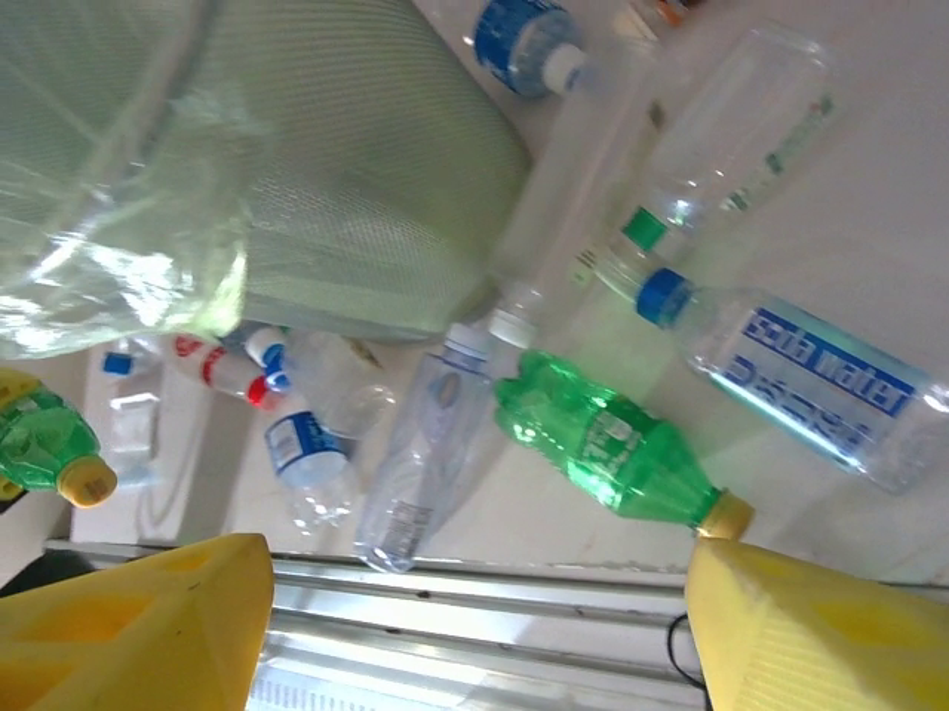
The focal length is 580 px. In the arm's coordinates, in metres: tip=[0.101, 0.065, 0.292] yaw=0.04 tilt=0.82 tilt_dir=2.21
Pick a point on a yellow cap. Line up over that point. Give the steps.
Yellow cap: at (725, 516)
Where the gripper would land: (724, 496)
Error right in the picture: about 0.001 m
Error up in the picture: about -0.010 m
Picture right, in the arm's axes = (cos(yaw), sin(yaw)) = (cos(0.04), sin(0.04)) = (0.999, 0.040)
Picture up, in the arm's axes = (-sin(yaw), cos(yaw)) = (-0.040, 0.999)
Move = error right * picture right + error up * picture up = 0.001 * (0.999, 0.040) + (-0.010) * (-0.040, 0.999) = (0.001, -0.010) m
Target = tip + move = (0.101, 0.065) + (0.001, -0.010) = (0.102, 0.055) m
Length of the move = sqrt(0.001^2 + (-0.010)^2) = 0.010 m
Lined up before the move (within 0.02 m)? 0.010 < 0.02, so yes
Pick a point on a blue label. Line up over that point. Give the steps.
Blue label: at (813, 378)
Where the gripper would land: (724, 496)
Error right in the picture: about 0.046 m
Error up in the picture: about 0.056 m
Picture right, in the arm's axes = (cos(yaw), sin(yaw)) = (cos(0.04), sin(0.04)) = (0.999, 0.040)
Picture up, in the arm's axes = (-sin(yaw), cos(yaw)) = (-0.040, 0.999)
Move = error right * picture right + error up * picture up = 0.046 * (0.999, 0.040) + 0.056 * (-0.040, 0.999) = (0.044, 0.058) m
Target = tip + move = (0.101, 0.065) + (0.044, 0.058) = (0.145, 0.123) m
Length of the move = sqrt(0.044^2 + 0.058^2) = 0.073 m
Lined up before the move (within 0.02 m)? 0.073 >= 0.02, so no
